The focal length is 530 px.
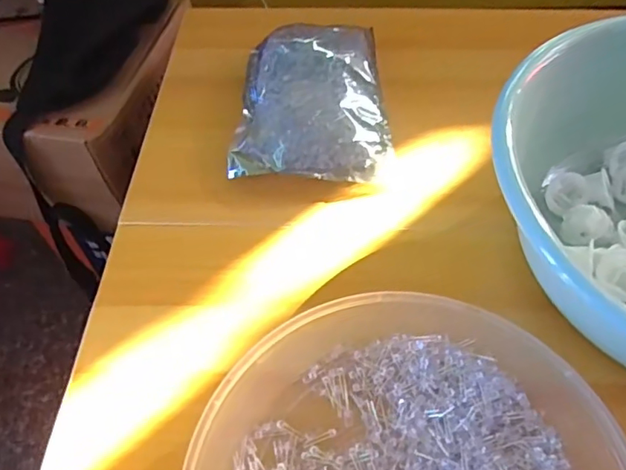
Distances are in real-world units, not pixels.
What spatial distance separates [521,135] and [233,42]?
29.6 cm

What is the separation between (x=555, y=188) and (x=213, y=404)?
28.8 centimetres

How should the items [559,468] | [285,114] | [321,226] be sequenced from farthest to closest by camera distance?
[285,114], [321,226], [559,468]

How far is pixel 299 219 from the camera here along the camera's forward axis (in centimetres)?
40.8

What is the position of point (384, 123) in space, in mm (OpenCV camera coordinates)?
(61, -95, 453)

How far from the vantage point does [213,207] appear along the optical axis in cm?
41.6

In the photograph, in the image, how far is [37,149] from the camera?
0.55m

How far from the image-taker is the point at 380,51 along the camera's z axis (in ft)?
1.73

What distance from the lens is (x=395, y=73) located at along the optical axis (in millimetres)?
531

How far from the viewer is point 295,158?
0.43 m

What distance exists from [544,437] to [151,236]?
297 millimetres

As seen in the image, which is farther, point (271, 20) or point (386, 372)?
point (271, 20)

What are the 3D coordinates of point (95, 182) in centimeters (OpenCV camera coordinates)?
(-23.7, -5.7, 57.8)

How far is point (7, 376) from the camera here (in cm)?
90.8

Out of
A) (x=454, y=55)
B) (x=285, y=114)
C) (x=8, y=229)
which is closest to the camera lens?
(x=285, y=114)

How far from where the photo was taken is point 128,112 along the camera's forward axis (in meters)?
0.58

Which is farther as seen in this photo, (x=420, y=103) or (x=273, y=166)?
(x=420, y=103)

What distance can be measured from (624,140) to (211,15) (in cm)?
40.2

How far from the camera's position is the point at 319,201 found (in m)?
0.42

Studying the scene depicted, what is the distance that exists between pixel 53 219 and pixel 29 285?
42.8cm

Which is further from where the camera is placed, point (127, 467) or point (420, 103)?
point (420, 103)

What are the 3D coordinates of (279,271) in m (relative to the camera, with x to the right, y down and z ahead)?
(-0.024, 0.026, 0.386)

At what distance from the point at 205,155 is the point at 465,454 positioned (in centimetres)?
29.6
